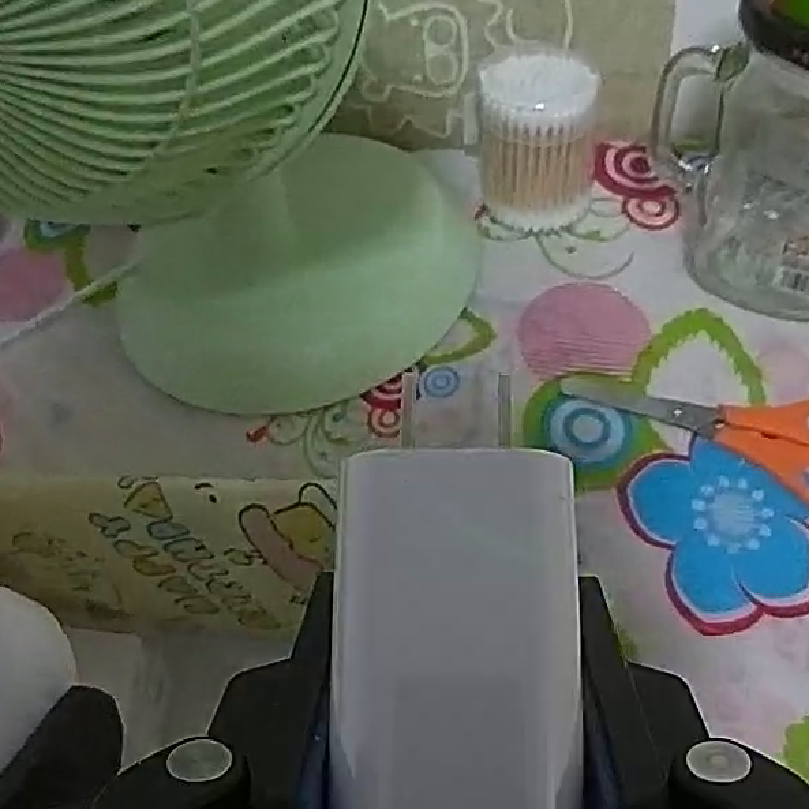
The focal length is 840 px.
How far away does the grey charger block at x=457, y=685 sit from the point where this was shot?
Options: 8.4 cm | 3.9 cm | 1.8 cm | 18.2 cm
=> 8.4 cm
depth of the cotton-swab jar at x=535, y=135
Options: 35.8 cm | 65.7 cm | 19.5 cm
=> 35.8 cm
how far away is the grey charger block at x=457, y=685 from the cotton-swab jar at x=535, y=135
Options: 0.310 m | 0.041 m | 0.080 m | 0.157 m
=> 0.310 m
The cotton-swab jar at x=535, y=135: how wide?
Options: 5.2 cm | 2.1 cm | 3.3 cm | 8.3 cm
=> 5.2 cm
